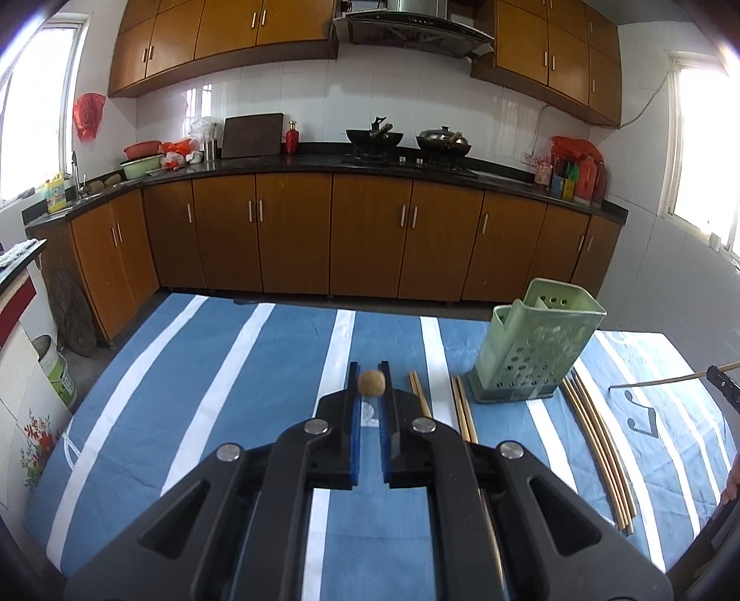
Q: Looking at this photo, is the point at (185, 396) or the point at (356, 274) farther from where the picture was taken?
A: point at (356, 274)
Q: Looking at this photo, is the table located at (185, 370) farther from the camera than the point at (511, 339)? Yes or no?
A: yes
Q: I want to know how far the table located at (185, 370) is from the green perforated utensil holder located at (535, 352). In cm, please. Just the number.
A: 42.3
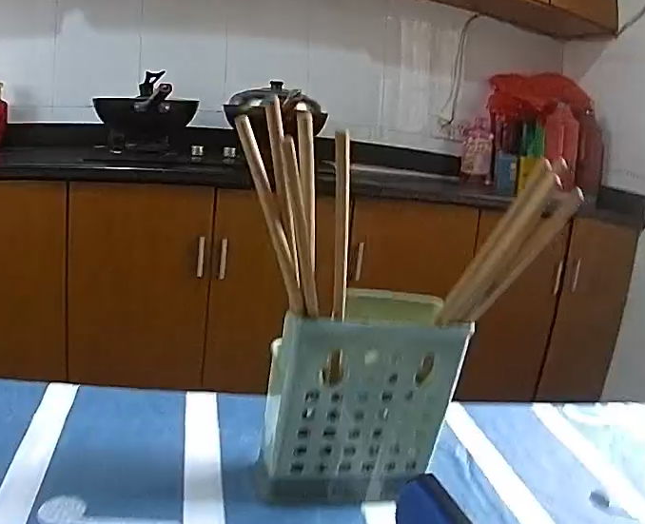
Q: Looking at this photo, is the wok located at (146, 109) or the pale green perforated utensil holder located at (361, 407) farther from where the picture was taken?
A: wok
Q: I want to know how far the wok located at (146, 109) is from the pale green perforated utensil holder located at (361, 407). In cm, please. Just the number.
A: 134.6
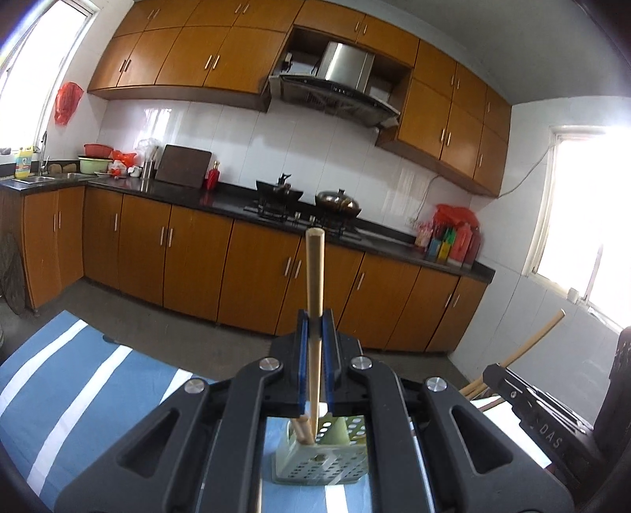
Q: Looking at this photo, is the point at (167, 294) or the upright wooden chopstick located at (314, 276) farther from where the picture was taken?
A: point at (167, 294)
Q: I want to know how far the point at (373, 203) is from the upright wooden chopstick located at (314, 276). In cm, please. Just the number.
A: 190.6
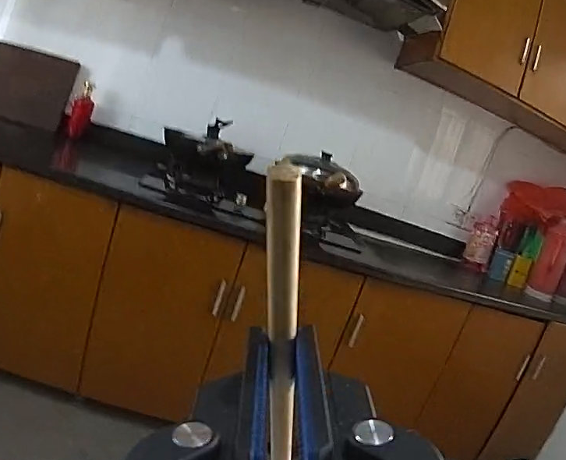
Q: Looking at this photo, is the point at (564, 314) or the wooden chopstick located at (281, 277) farther from where the picture was taken?
A: point at (564, 314)
Q: I want to know how far the point at (70, 57) is from the wooden chopstick located at (281, 277). In cm, please. Just the number.
A: 192.9
